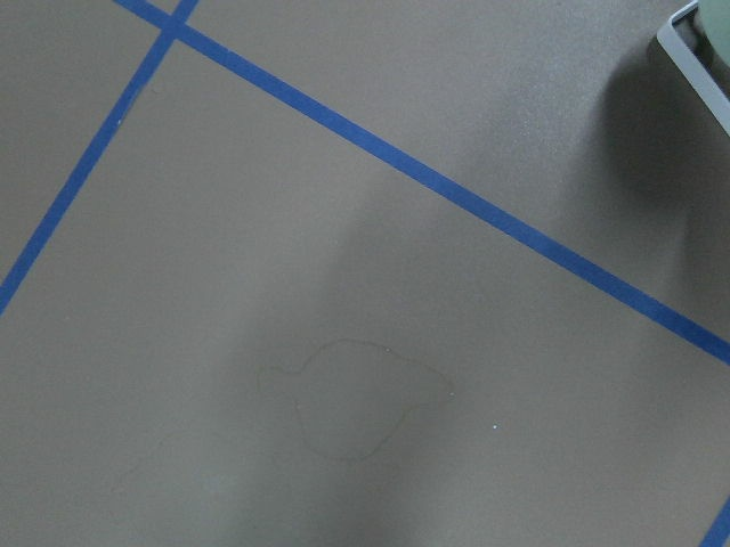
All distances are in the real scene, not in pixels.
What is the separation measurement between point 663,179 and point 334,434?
0.22m

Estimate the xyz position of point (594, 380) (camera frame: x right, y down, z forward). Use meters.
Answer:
(0.121, 0.057, 0.277)

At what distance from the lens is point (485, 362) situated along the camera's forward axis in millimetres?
282

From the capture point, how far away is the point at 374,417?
286 mm

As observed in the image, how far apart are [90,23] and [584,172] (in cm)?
29.8

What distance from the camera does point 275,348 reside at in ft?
0.96

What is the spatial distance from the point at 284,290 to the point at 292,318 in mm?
17

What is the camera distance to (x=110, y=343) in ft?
0.99

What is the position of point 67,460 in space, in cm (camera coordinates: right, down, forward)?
(-17.0, 10.9, 30.1)

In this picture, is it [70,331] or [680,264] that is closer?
[680,264]

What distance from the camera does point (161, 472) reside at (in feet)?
0.97

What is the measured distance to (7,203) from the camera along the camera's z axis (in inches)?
12.26

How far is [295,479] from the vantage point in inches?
11.36

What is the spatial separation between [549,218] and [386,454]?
155 mm

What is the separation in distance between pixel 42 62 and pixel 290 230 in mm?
184

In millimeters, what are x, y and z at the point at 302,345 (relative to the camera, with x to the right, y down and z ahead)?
(-35, 41, 292)

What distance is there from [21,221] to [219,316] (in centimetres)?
13.4

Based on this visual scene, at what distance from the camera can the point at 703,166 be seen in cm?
27.7

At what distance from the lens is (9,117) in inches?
12.36

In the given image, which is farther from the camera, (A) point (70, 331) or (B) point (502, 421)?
(A) point (70, 331)
